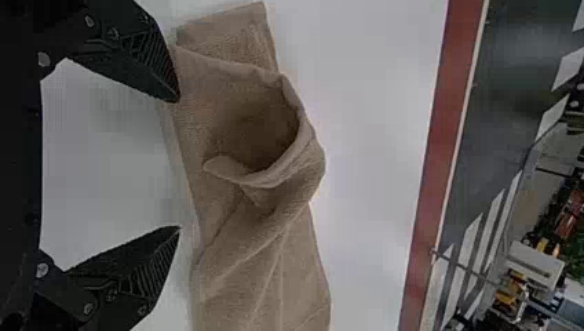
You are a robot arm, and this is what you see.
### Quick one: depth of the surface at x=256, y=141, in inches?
10.1 inches.

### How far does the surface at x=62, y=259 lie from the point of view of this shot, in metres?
0.199 metres.

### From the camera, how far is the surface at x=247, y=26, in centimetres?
23.2 centimetres.

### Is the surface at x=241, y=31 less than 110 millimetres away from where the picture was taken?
No.

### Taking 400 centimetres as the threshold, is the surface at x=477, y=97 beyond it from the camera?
No.

